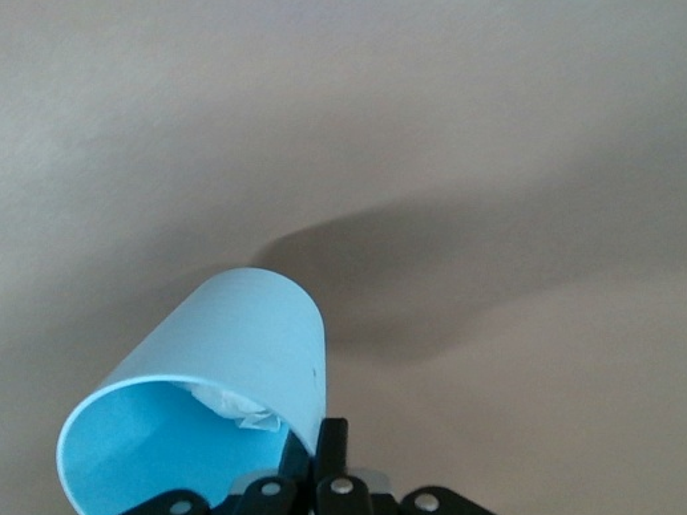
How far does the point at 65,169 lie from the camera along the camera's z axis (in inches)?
8.76

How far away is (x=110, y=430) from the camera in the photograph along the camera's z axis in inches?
6.46

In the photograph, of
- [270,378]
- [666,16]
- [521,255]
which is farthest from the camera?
[521,255]

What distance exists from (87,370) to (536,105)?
0.247 metres

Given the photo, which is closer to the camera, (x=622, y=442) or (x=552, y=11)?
(x=552, y=11)

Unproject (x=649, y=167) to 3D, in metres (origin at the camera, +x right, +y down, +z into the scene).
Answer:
(0.125, -0.037, 0.206)

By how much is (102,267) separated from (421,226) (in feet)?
0.485

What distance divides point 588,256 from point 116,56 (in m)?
0.214

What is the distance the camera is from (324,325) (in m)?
0.245

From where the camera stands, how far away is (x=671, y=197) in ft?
0.690

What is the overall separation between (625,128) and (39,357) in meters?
0.292

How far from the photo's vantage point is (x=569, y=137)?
204 millimetres

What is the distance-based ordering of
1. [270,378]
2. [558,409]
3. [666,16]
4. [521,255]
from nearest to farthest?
1. [270,378]
2. [666,16]
3. [521,255]
4. [558,409]

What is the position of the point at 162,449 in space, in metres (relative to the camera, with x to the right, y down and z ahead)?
(-0.064, 0.068, 0.182)

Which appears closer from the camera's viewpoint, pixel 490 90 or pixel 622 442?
pixel 490 90

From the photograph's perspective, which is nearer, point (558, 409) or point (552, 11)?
point (552, 11)

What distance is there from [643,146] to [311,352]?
155mm

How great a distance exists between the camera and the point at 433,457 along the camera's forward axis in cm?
27.3

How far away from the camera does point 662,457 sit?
0.263 m

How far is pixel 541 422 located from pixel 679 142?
0.482 ft

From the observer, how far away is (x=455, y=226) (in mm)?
222

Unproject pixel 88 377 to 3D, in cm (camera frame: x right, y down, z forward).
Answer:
(-13.1, 6.2, 26.5)

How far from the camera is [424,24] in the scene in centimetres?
19.2
